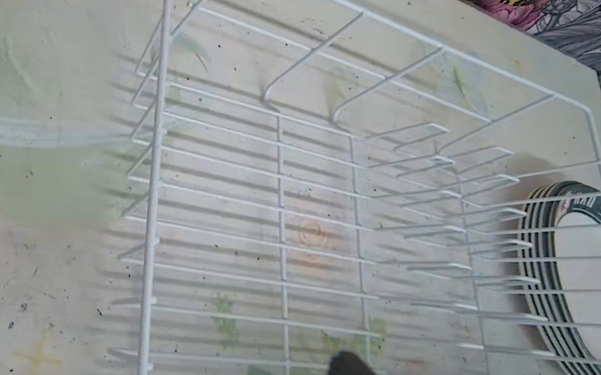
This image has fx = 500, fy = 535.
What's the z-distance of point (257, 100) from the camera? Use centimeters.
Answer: 44.9 centimeters
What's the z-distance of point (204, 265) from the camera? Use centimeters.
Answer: 38.2 centimeters
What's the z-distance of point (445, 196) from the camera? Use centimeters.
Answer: 59.5 centimeters
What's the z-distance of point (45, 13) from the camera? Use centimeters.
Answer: 32.3 centimeters
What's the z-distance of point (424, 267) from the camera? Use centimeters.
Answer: 54.7 centimeters
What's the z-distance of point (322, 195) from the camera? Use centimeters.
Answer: 48.0 centimeters
